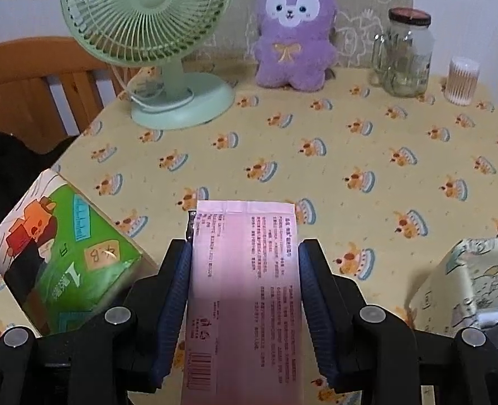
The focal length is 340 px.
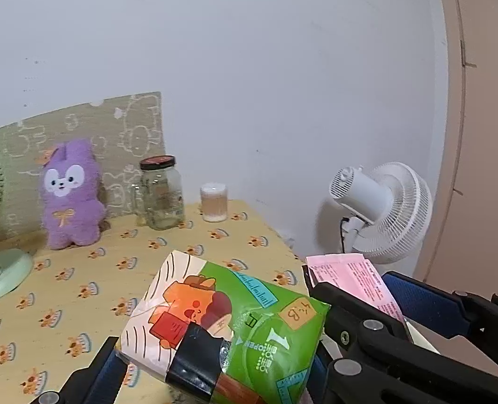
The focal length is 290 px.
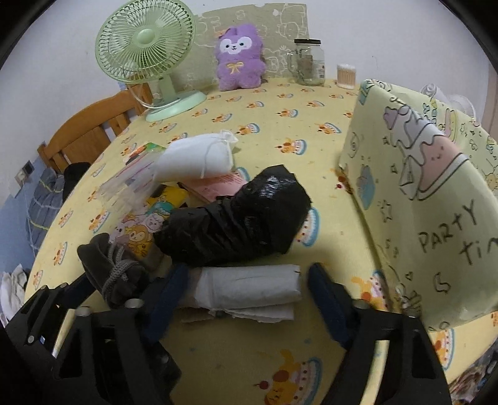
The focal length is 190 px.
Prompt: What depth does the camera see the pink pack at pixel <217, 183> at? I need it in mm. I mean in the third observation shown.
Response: 178 millimeters

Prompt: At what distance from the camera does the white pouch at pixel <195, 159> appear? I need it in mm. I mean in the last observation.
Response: 160 millimeters

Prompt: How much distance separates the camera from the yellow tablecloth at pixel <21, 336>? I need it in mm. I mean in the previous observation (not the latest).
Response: 274 millimeters

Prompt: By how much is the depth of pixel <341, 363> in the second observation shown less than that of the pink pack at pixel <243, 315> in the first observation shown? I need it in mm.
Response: 49 millimeters

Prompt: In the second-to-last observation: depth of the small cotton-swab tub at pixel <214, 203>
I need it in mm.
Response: 598 millimeters

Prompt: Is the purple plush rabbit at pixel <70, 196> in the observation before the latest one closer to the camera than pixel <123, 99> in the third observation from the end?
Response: Yes

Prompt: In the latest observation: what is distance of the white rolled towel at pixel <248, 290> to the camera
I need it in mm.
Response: 103 millimeters

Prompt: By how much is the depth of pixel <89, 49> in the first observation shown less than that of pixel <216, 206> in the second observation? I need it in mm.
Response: 233 millimeters

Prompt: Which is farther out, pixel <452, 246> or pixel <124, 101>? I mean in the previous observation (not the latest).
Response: Pixel <452, 246>

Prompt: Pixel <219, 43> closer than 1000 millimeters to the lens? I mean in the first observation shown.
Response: Yes

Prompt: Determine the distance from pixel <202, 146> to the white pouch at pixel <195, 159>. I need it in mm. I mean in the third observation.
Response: 21 millimeters

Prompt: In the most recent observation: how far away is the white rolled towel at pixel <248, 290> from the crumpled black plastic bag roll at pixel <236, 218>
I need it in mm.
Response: 45 millimeters

